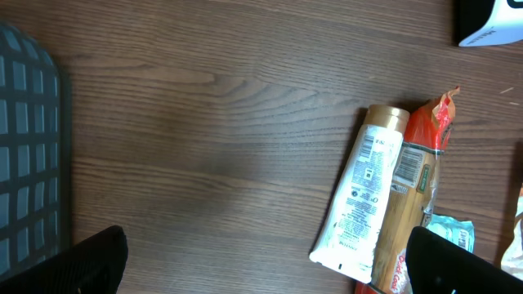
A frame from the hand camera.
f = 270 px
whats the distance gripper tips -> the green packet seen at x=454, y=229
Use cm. 37 centimeters
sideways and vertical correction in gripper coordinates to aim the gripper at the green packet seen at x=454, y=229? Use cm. right by 26 centimeters and down by 18 centimeters
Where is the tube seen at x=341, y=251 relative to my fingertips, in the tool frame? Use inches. right by 4 inches, down by 7 inches and forward by 7 inches
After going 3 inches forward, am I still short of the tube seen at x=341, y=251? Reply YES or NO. YES
